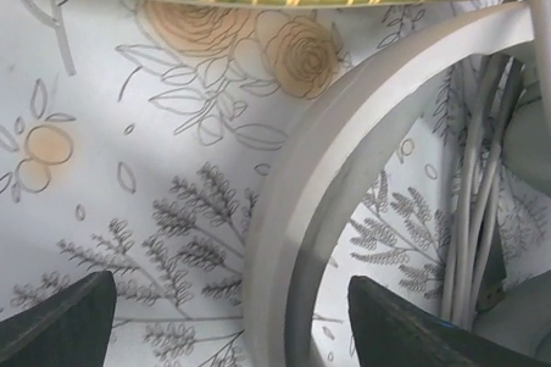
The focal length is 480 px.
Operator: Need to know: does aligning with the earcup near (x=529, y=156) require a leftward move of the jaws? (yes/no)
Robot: No
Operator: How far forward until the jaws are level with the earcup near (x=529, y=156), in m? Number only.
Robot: 0.052
